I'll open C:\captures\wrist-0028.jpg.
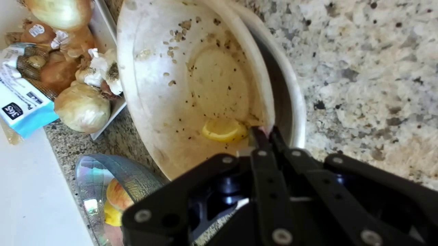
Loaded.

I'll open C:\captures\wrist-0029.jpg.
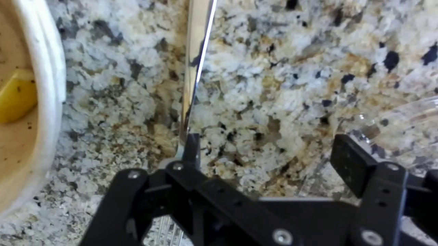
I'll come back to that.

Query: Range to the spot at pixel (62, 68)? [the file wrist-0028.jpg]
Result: 19.1 inches
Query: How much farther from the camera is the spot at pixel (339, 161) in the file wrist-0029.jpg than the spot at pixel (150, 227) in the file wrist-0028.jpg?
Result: 2.8 inches
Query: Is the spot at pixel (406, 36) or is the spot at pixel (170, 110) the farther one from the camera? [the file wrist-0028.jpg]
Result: The spot at pixel (170, 110)
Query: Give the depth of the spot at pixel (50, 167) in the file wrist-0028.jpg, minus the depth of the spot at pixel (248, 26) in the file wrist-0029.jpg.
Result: 14.7 inches
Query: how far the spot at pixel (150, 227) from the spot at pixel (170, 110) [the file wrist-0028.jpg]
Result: 7.5 inches
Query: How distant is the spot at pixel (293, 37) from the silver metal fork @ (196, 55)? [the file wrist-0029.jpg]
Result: 2.5 inches
